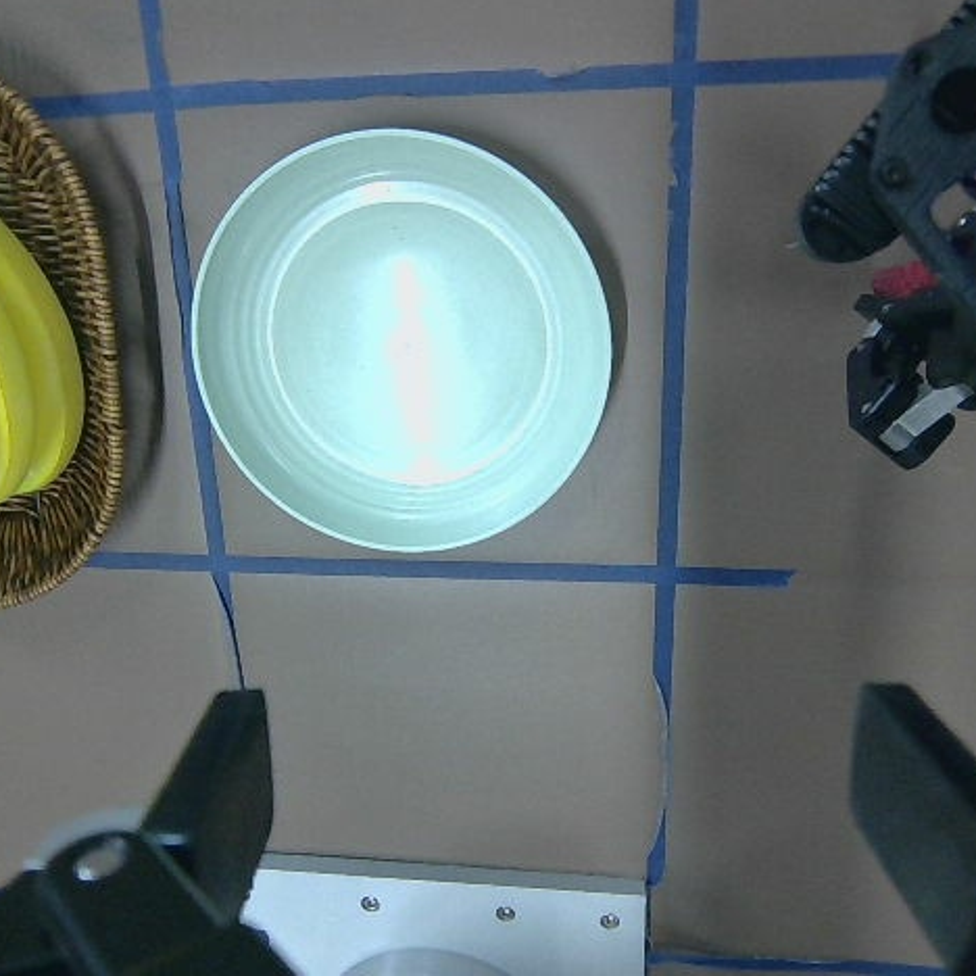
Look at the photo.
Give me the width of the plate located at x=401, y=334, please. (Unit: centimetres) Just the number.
19.7

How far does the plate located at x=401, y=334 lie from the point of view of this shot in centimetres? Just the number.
46.8

